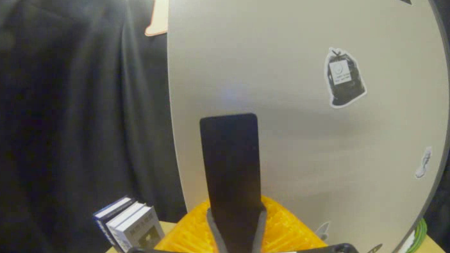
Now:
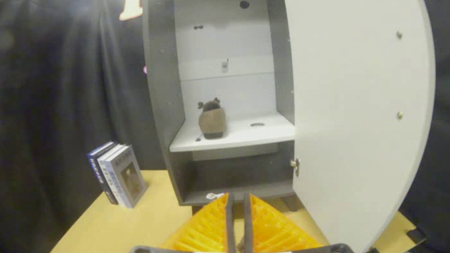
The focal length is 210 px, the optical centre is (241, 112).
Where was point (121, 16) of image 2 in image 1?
[147, 31]
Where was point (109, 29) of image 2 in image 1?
[133, 46]
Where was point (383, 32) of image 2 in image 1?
out of view
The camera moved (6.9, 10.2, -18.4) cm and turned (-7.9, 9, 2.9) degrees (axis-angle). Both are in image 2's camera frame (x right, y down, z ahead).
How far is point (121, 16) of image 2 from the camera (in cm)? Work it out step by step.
Match in image 1: (147, 31)
Lens distortion: too large to triangulate
Estimated depth ≈ 88.0 cm
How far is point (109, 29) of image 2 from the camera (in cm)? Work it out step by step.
Match in image 1: (133, 46)
Lens distortion: too large to triangulate
Estimated depth ≈ 86.0 cm
